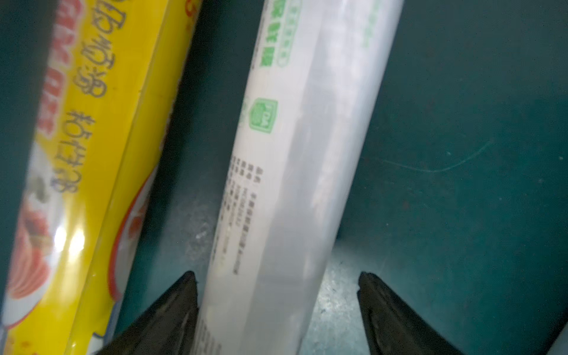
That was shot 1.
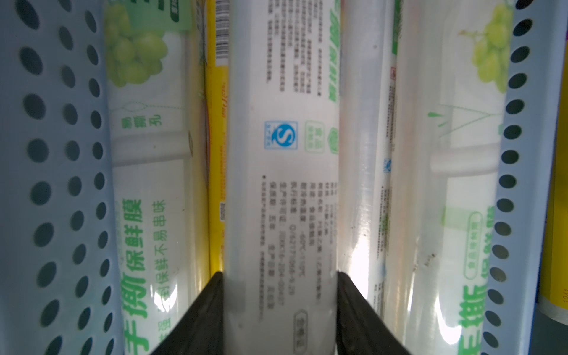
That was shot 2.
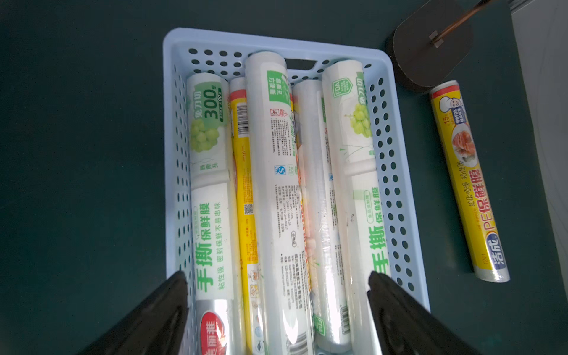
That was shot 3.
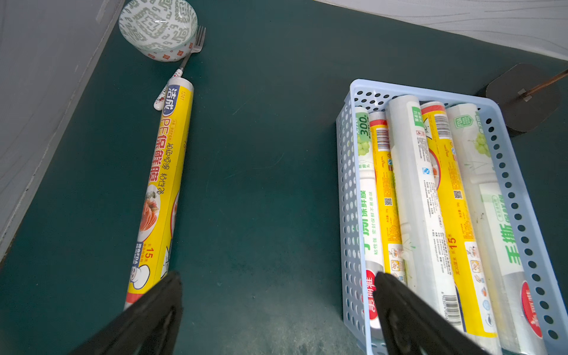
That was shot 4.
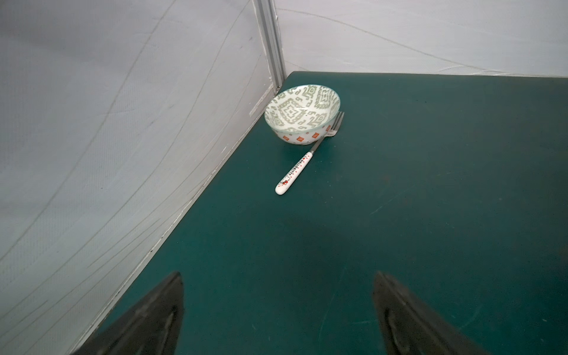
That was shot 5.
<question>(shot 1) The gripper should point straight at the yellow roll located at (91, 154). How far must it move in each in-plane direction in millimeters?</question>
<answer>65 to the left, 62 up</answer>
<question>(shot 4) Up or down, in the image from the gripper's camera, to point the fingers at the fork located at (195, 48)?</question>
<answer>up</answer>
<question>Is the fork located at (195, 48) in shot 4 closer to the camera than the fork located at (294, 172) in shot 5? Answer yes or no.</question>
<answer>no</answer>
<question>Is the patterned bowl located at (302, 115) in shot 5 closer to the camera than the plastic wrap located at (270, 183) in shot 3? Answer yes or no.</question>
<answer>no</answer>
